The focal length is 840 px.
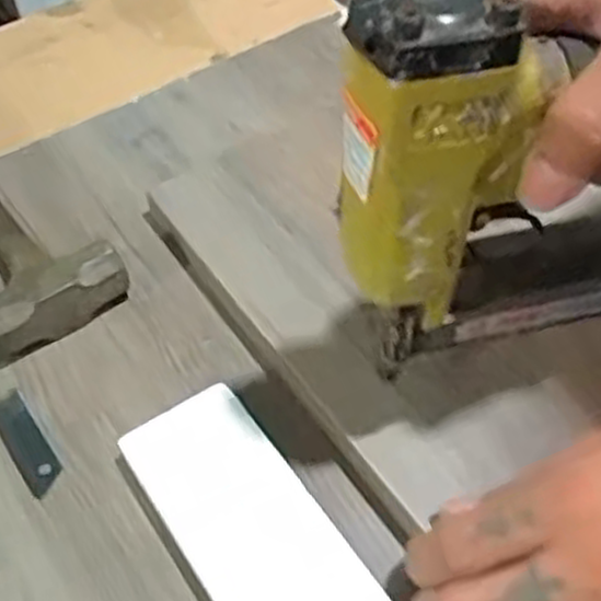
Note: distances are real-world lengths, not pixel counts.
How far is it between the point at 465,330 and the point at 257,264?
133 mm

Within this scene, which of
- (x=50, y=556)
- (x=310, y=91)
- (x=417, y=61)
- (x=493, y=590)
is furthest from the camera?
(x=310, y=91)

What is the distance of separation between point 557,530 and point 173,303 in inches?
8.79

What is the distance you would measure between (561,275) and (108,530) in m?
0.206

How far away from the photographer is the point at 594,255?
0.320 meters

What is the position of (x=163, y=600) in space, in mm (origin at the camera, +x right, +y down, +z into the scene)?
(-53, 117, 321)

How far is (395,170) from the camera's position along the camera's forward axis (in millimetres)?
245

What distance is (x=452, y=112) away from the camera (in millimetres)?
237

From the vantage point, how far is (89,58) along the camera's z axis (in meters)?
0.577

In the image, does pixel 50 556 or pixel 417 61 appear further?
pixel 50 556

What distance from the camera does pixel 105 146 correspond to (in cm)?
49.3

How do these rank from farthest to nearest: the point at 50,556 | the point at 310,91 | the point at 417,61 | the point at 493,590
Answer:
the point at 310,91
the point at 50,556
the point at 493,590
the point at 417,61

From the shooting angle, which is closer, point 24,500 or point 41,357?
point 24,500

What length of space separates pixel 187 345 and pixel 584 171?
213 mm

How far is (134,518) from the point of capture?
34.5 cm

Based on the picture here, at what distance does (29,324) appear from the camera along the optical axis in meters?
0.387

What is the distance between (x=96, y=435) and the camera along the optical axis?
0.371 metres

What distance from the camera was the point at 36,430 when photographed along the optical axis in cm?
37.5

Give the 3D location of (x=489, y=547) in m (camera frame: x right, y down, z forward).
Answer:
(0.062, 0.082, 0.277)

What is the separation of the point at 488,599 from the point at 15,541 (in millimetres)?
191

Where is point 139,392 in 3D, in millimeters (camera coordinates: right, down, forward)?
(-75, 43, 385)

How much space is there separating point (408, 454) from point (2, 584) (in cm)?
17.0

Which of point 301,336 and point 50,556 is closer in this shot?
point 50,556
